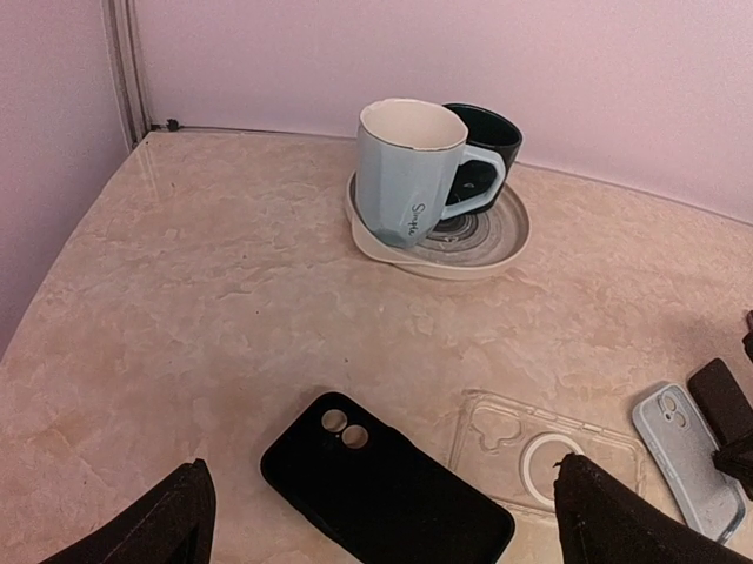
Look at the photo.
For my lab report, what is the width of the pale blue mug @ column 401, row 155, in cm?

10.2

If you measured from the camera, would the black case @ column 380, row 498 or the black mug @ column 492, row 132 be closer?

black case

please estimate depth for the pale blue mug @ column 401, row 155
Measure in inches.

10.9

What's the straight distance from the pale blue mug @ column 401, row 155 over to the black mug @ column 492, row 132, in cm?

17.5

